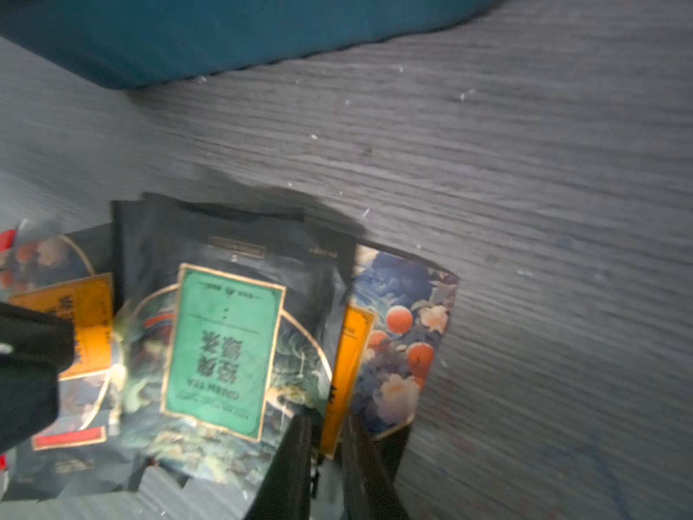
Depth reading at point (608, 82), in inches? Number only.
3.2
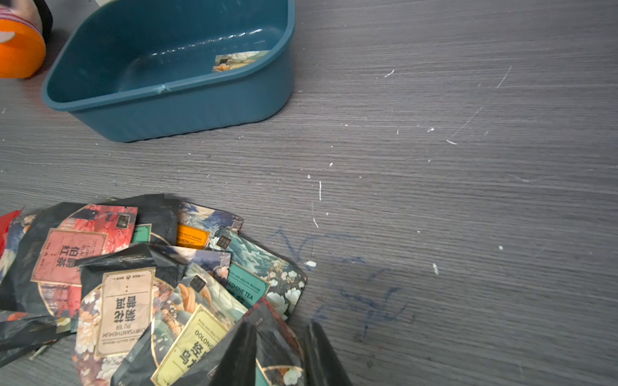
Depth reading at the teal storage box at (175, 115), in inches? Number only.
8.4
